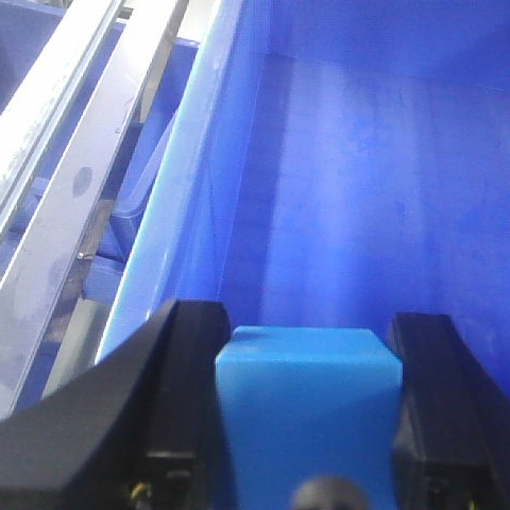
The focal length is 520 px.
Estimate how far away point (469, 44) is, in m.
0.560
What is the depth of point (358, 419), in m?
0.096
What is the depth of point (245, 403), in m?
0.096
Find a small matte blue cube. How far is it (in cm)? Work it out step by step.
Pixel: (308, 415)
Edges: (309, 328), (309, 478)
Apparent size = 478 - 328 = 150 px
Physical size ≈ 2.9 cm
Distance from the camera = focal length × physical size / apparent size = 520 × 2.9 / 150 = 10.1 cm
